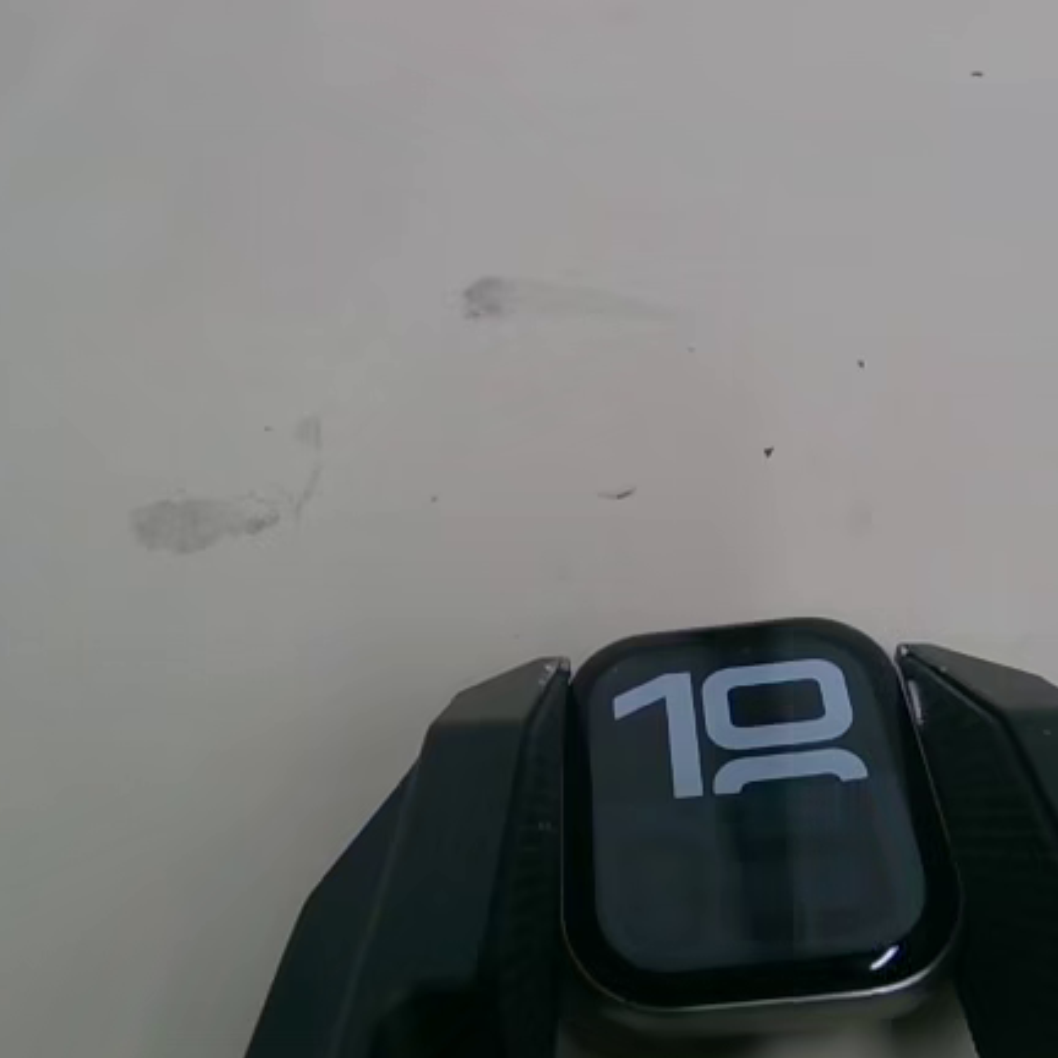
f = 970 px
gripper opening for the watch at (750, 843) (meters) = 0.033
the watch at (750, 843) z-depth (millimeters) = 85
